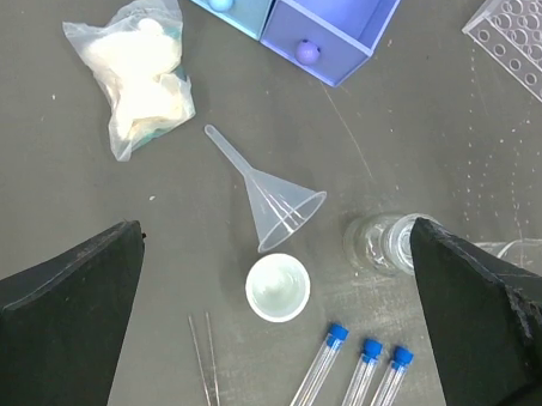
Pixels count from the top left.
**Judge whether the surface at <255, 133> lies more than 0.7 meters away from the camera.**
nope

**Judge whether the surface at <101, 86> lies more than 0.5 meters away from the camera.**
nope

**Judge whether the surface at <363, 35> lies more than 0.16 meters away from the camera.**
yep

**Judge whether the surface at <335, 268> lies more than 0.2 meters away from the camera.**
yep

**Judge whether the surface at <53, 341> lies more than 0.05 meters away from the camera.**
yep

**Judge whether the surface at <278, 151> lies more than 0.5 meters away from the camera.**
nope

